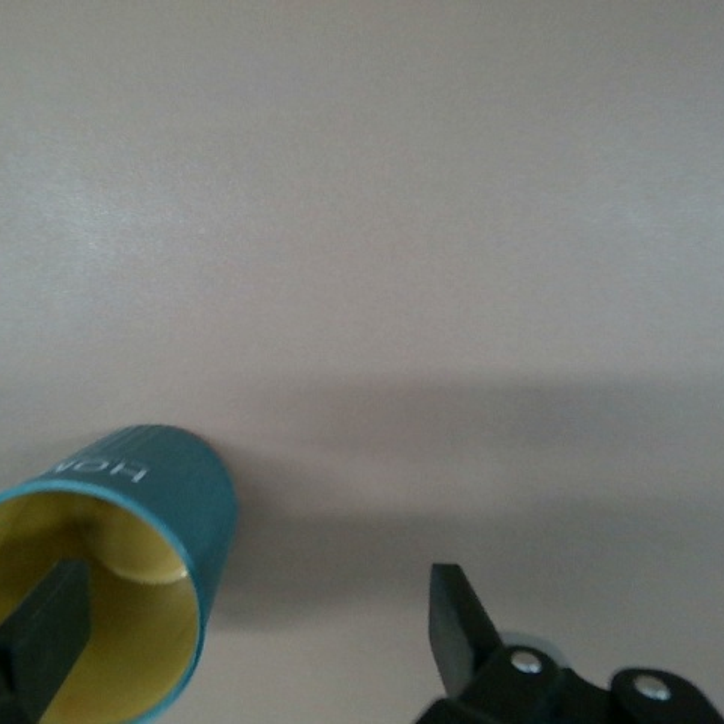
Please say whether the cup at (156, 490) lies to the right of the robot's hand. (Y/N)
N
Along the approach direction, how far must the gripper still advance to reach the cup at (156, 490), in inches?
Roughly 1.1 inches ahead of the tips.
